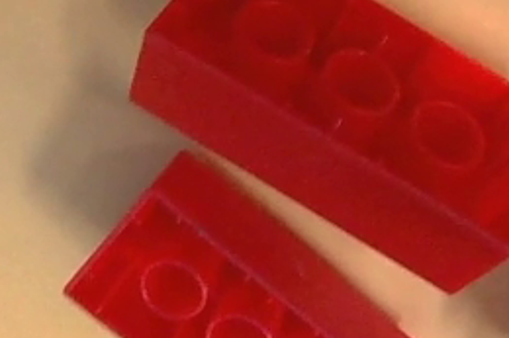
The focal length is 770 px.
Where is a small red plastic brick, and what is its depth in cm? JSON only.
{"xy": [273, 59], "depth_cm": 11.9}
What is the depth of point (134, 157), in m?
0.162
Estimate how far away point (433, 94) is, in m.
0.125
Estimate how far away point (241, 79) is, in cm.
11.6
